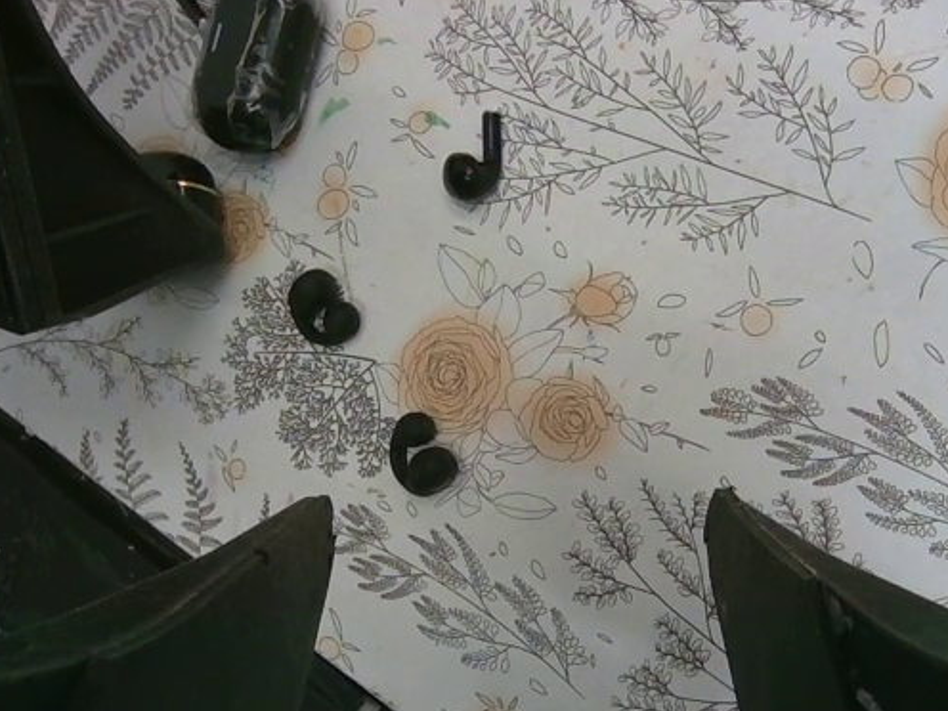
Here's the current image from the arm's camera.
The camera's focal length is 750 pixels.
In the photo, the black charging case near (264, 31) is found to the left of the gripper.
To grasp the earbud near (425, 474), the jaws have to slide left.
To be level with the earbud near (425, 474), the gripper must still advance 5.8 cm.
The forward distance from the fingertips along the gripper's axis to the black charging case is 17.8 cm.
